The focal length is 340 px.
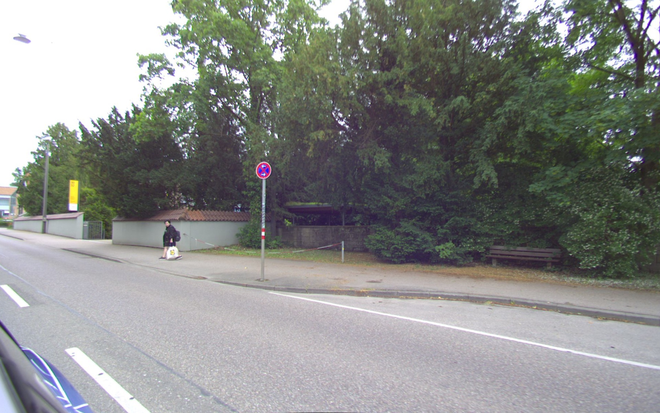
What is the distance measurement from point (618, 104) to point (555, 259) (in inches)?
168

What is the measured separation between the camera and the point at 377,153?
37.9 feet

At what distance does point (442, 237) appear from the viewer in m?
12.0

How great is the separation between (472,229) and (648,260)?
526cm

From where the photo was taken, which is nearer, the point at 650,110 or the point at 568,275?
the point at 650,110

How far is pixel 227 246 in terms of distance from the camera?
18156mm

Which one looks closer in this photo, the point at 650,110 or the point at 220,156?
the point at 650,110

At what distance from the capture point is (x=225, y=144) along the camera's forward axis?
22.0 m

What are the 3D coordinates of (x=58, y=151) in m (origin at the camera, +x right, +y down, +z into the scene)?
(-34.20, -6.66, 43.99)

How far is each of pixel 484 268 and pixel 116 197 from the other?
68.0 feet

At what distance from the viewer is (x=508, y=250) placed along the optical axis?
36.8 ft

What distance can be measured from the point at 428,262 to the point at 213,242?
433 inches

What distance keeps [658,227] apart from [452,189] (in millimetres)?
5635

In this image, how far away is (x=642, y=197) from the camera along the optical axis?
30.2ft

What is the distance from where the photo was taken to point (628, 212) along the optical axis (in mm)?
8510

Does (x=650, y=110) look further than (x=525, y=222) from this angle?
No

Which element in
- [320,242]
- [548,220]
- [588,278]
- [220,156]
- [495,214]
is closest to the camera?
[588,278]

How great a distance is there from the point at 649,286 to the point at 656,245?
1500mm

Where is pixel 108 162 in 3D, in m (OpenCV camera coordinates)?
(-10.80, -2.07, 17.12)

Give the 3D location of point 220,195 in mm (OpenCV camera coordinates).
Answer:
(-6532, -613, 21515)

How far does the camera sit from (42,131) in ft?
147

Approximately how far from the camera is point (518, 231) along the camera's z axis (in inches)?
461

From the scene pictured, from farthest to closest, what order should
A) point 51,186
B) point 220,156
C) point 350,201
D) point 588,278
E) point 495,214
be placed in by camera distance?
point 51,186, point 220,156, point 350,201, point 495,214, point 588,278
